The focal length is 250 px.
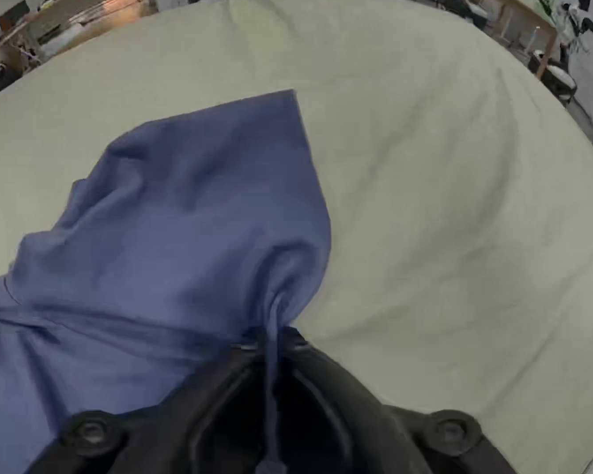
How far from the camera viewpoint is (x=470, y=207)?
143 mm

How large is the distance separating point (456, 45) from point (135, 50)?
498 millimetres

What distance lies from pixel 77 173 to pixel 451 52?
473 millimetres

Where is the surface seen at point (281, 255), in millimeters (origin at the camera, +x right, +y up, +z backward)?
(-8, -9, -124)

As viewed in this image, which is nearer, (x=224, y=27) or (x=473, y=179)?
(x=473, y=179)

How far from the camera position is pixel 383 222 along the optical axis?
0.443ft

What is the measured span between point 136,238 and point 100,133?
101mm

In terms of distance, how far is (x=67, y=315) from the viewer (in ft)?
0.494

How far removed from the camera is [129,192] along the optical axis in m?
0.185

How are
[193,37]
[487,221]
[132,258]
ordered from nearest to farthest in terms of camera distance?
[487,221], [132,258], [193,37]

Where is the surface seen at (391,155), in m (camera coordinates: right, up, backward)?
(0.064, 0.053, -0.155)

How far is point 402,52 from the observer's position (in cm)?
22.9

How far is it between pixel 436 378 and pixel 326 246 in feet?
0.297

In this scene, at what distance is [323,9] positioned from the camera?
0.287 meters

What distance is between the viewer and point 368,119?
0.169m

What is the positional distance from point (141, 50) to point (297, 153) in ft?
0.937

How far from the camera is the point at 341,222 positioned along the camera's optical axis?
5.27 inches

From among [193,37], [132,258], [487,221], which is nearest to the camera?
[487,221]

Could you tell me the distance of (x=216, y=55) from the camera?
208 mm

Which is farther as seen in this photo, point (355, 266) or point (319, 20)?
point (319, 20)

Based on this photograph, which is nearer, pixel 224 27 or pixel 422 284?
pixel 422 284

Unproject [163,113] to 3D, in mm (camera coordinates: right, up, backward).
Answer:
(-106, 99, -166)

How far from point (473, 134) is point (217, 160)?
226mm
